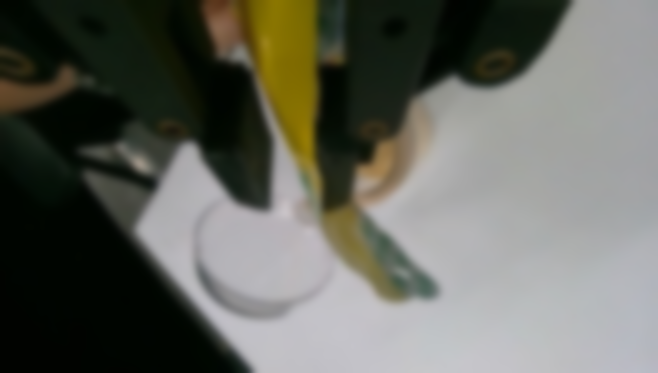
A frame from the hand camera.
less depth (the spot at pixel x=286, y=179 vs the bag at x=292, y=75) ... bag at x=292, y=75
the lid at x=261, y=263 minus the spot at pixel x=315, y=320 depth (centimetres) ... -19.2
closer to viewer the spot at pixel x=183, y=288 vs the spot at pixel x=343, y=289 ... spot at pixel x=343, y=289
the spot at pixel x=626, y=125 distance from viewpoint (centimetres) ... 22.3
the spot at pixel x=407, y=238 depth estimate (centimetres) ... 30.8
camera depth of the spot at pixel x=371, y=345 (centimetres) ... 35.5
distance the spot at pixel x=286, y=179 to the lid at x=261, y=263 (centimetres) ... 16.9
